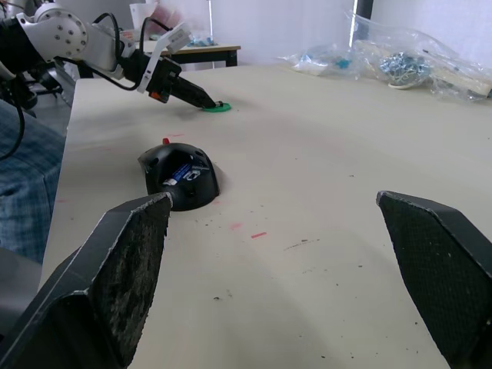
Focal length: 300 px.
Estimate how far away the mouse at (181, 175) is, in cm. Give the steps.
True size ≈ 5.8 cm
Edge pixels: (146, 186), (213, 166)
Size in pixels = √((213 − 146)² + (186 − 166)²) = 70 px
Depth = focal length × true size ÷ size in pixels = 300 × 5.8 ÷ 70 = 24.9 cm
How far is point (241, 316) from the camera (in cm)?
15.5
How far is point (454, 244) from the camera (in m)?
0.066
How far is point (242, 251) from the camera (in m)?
0.201
